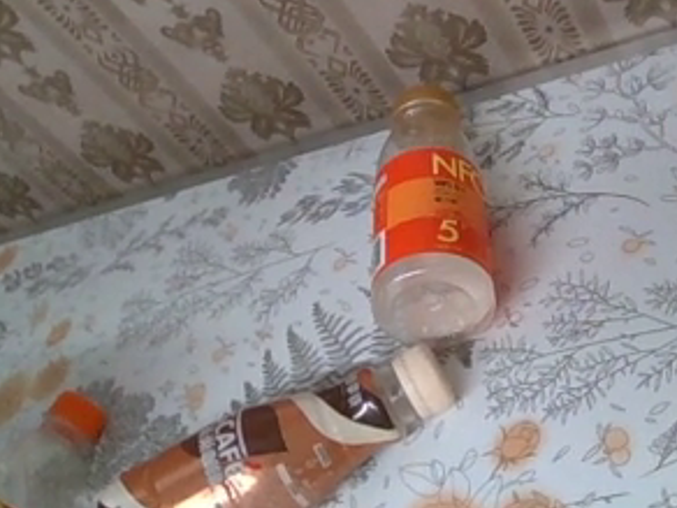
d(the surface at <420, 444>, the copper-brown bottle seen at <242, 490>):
8.3 cm
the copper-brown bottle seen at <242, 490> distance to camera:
40.7 cm
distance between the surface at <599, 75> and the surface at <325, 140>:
20.7 cm
